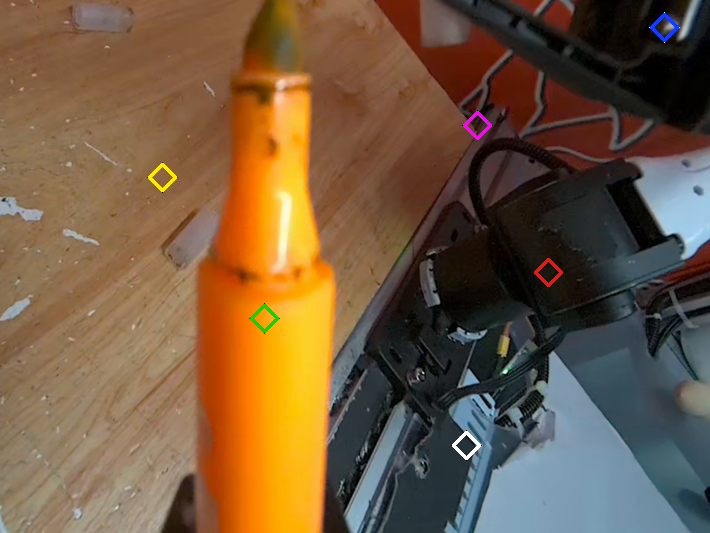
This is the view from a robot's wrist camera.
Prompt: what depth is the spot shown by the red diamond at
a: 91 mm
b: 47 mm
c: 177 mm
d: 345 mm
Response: d

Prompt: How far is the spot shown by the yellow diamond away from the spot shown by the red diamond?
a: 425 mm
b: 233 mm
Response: b

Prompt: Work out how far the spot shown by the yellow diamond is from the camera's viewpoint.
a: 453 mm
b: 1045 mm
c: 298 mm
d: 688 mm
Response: c

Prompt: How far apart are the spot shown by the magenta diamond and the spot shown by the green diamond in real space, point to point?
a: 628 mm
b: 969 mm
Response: a

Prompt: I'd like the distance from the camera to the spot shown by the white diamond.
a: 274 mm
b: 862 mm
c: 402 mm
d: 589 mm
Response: c

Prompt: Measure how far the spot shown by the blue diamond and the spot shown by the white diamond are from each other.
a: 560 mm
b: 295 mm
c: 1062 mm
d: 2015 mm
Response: b

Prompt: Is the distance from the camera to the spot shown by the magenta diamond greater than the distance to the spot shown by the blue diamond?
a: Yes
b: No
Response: a

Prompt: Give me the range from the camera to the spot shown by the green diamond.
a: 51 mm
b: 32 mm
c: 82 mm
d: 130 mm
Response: a

